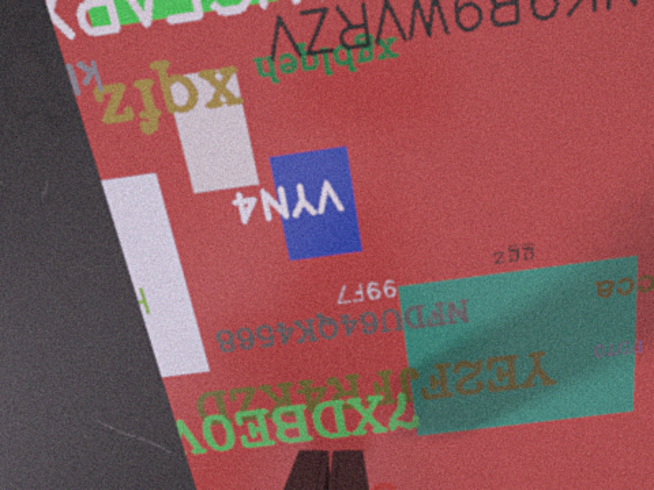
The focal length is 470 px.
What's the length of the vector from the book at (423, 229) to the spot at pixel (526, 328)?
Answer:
~1.4 in
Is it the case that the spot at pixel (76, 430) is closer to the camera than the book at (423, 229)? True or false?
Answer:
false
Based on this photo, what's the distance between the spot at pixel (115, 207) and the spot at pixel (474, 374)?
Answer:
~3.6 in
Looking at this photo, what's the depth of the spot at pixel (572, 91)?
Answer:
~3.6 in
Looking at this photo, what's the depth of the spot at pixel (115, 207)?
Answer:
~4.3 in
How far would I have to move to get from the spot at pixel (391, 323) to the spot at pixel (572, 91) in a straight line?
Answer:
~2.5 in
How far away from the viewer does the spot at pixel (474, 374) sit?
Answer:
~4.5 in
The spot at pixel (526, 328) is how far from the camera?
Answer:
~4.3 in
